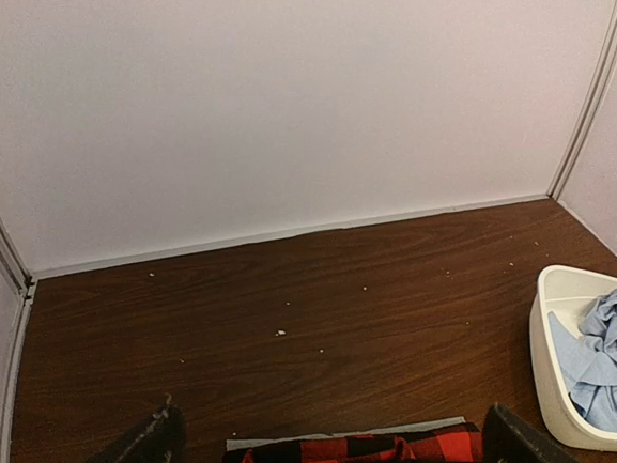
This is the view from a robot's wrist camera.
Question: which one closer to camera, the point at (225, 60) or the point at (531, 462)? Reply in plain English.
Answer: Looks like the point at (531, 462).

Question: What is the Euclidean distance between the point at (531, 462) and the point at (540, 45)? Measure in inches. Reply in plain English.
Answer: That's roughly 28.5 inches.

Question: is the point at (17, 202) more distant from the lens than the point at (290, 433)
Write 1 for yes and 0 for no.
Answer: 1

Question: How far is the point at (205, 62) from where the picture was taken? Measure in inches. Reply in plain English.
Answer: About 16.0 inches.

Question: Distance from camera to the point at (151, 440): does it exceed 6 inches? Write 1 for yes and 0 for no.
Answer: 0

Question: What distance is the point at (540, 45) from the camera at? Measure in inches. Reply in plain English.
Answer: 20.4 inches.

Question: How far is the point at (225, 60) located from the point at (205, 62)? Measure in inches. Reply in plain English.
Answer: It comes to 1.0 inches.

